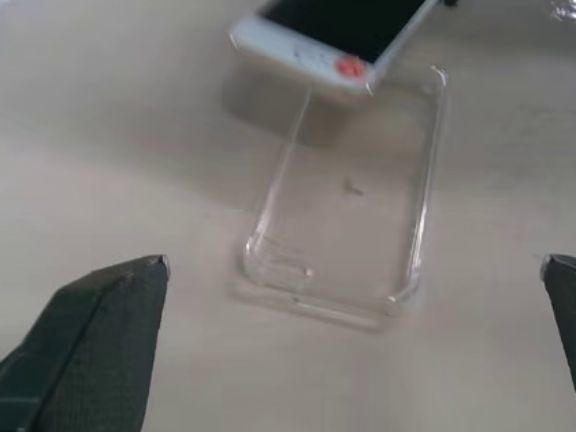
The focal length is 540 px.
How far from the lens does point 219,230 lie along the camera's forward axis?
0.19 meters

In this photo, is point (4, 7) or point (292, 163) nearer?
point (292, 163)

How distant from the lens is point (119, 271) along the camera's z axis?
8.9 cm

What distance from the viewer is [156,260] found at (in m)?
0.10

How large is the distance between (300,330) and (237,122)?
0.302 ft

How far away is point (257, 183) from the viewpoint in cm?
20.2

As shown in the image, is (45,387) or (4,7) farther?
(4,7)

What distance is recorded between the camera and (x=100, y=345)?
0.233 ft

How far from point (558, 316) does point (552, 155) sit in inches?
5.49

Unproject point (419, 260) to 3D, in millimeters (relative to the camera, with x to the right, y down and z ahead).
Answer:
(45, 15, 184)

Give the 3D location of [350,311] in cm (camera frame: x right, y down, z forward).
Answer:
(2.0, 3.1, 17.2)

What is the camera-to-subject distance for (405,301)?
0.572 ft

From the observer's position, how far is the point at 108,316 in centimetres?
7.5

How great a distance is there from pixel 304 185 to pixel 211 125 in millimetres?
46

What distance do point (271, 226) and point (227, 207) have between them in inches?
0.69

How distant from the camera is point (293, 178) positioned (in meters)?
0.20

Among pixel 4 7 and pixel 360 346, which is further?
pixel 4 7
